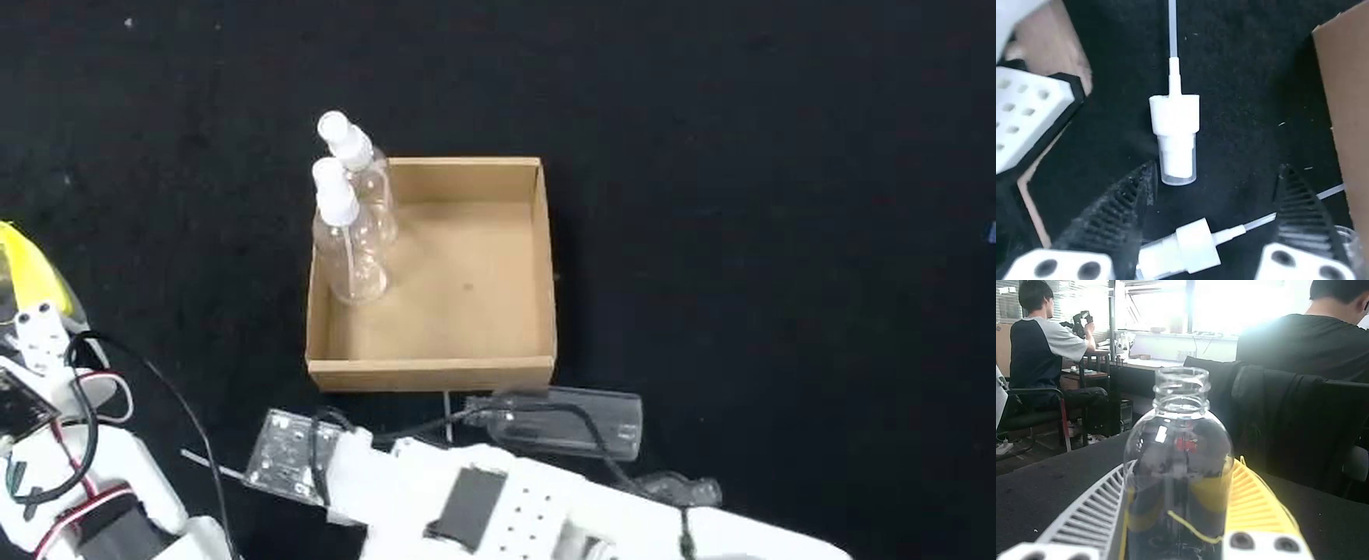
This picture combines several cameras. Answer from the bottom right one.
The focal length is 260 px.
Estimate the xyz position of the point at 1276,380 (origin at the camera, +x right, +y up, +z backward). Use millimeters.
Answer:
(218, 78, -574)

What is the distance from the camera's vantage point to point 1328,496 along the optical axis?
395 millimetres

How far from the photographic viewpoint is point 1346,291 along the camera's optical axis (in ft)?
2.08

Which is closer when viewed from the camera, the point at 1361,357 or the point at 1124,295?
the point at 1361,357

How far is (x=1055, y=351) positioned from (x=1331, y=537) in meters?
1.55

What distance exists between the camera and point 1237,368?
616mm

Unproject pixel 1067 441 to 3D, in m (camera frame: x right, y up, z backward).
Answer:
(-0.630, -0.144, -1.536)

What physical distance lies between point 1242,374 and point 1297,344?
0.16m

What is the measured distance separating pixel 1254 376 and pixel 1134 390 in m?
1.48

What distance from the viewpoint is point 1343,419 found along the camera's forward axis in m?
0.57

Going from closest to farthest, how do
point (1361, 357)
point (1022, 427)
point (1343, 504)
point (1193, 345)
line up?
point (1343, 504), point (1361, 357), point (1022, 427), point (1193, 345)

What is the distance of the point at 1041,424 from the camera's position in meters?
1.46

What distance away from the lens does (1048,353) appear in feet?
4.84

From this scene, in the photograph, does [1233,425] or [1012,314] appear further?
[1012,314]

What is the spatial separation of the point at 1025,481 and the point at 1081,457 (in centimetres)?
9.4

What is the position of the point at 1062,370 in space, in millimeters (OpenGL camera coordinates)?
(-742, 299, -1735)

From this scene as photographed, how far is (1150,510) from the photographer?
9.2cm

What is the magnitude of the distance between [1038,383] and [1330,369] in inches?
56.15

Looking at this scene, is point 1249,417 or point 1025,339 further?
point 1025,339

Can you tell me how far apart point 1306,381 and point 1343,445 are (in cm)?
17.5

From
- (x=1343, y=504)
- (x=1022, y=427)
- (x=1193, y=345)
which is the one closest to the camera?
(x=1343, y=504)

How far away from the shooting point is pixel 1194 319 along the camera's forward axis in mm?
2347

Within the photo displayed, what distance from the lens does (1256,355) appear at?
0.69 meters
